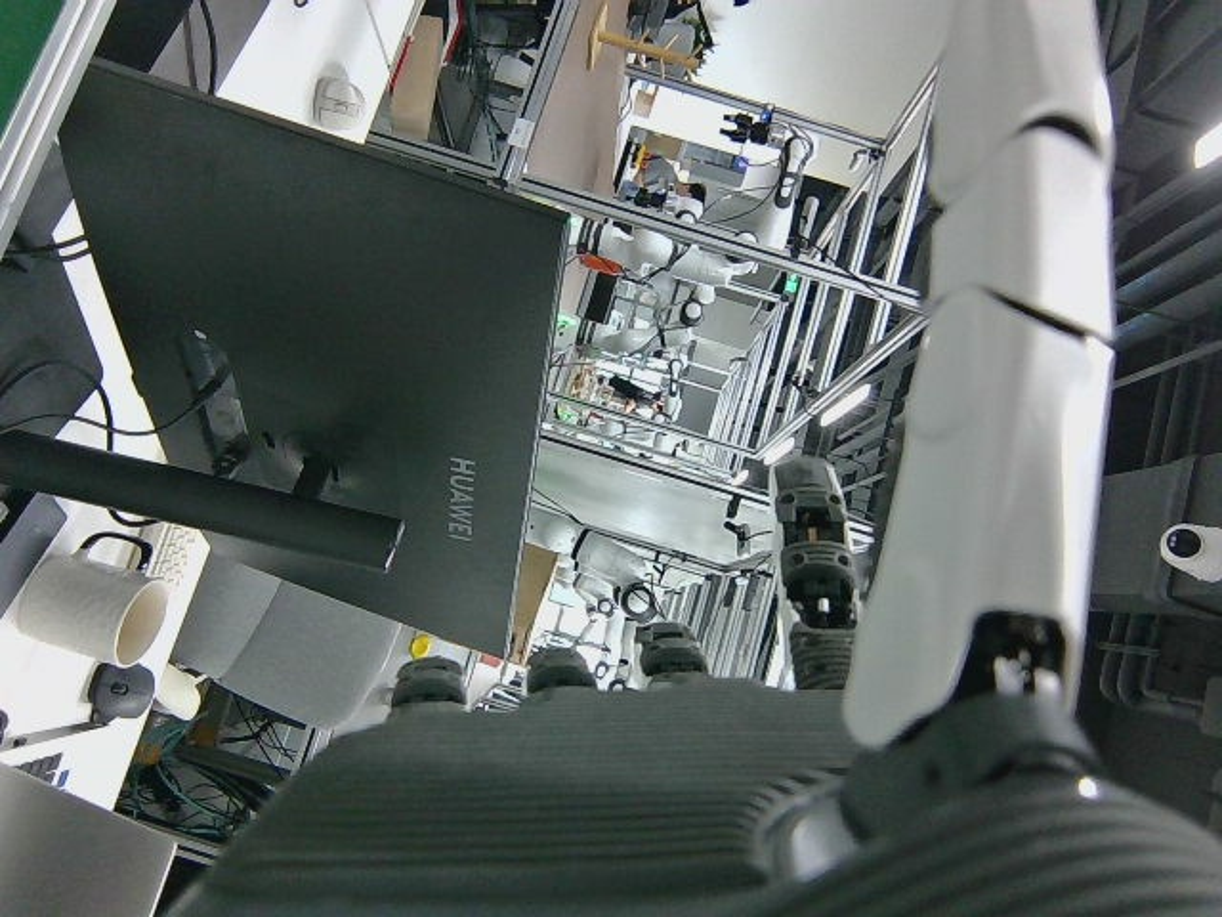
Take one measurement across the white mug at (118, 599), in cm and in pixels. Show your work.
Physical size ≈ 12.6 cm
Opposite edges: (34, 570), (164, 615)
Apparent size = √((164 - 34)² + (615 - 570)²) = 138 px
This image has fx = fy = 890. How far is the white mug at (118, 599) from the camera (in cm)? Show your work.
Depth = focal length × physical size / apparent size = 890 × 12.6 / 138 = 81.3 cm
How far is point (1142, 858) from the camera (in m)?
0.07
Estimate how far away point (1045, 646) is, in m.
0.09
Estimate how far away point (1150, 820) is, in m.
0.07
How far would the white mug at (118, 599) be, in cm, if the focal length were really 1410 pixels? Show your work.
Depth = focal length × physical size / apparent size = 1410 × 12.6 / 138 = 128.7 cm
